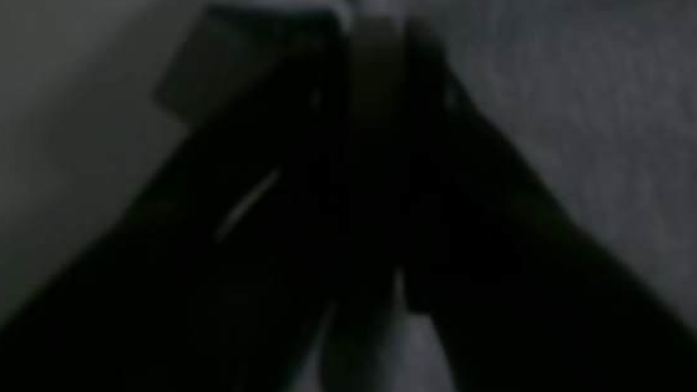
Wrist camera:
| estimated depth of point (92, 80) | 11.0 centimetres |
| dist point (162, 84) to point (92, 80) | 1.1 centimetres |
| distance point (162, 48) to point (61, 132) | 2.1 centimetres |
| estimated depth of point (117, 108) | 11.1 centimetres |
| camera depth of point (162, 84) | 11.1 centimetres |
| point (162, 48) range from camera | 11.1 centimetres |
